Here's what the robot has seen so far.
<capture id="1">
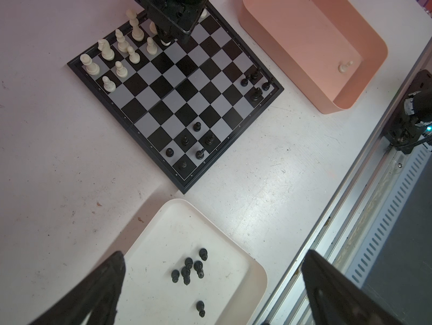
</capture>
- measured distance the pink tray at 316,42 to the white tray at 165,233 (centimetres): 45.5
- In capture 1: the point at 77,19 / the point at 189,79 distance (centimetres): 20.9
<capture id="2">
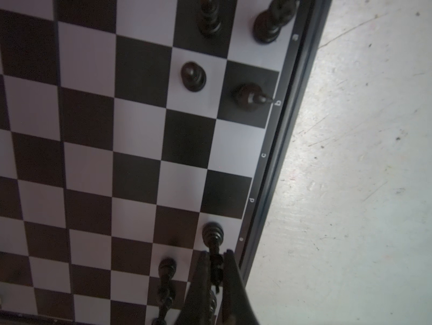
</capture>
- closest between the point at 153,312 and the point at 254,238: point at 254,238
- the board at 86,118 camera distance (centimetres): 9.7
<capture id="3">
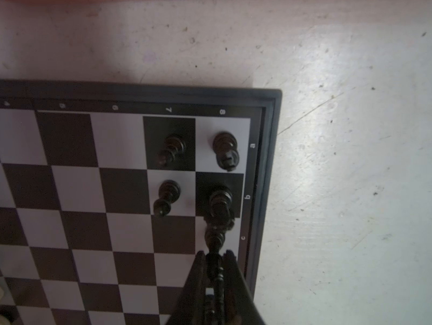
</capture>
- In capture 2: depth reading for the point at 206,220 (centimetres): 11.7
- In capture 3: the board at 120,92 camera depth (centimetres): 8.7
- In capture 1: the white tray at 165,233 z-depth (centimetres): 27.9
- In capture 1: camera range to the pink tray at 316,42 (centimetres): 38.0
